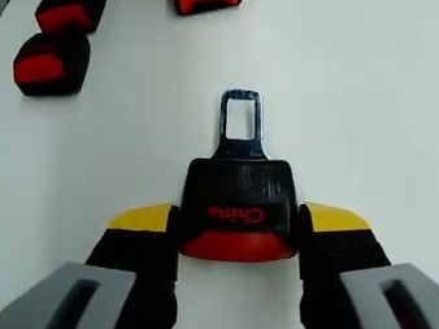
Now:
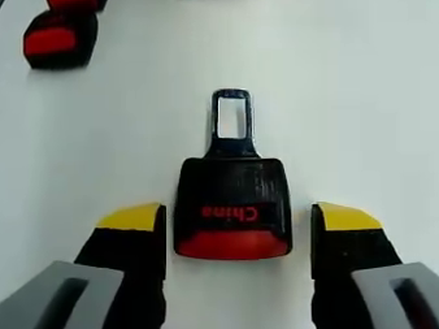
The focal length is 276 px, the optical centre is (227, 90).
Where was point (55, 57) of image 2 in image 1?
[46, 85]
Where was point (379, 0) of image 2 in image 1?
[385, 11]
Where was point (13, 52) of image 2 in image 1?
[8, 74]
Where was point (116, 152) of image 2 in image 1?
[108, 184]
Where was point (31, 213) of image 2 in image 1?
[28, 241]
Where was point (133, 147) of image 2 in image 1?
[124, 179]
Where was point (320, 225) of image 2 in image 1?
on the gripper
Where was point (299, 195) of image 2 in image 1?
hidden
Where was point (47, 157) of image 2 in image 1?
[41, 187]
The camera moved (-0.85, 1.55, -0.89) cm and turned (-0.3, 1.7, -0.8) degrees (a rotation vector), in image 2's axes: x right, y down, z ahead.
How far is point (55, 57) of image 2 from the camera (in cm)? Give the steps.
Same point in image 1: (46, 85)
Lens distortion: too large to triangulate
Depth ≈ 16.0 cm
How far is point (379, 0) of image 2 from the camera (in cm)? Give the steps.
Same point in image 1: (385, 11)
Lens distortion: too large to triangulate
Depth ≈ 23.1 cm
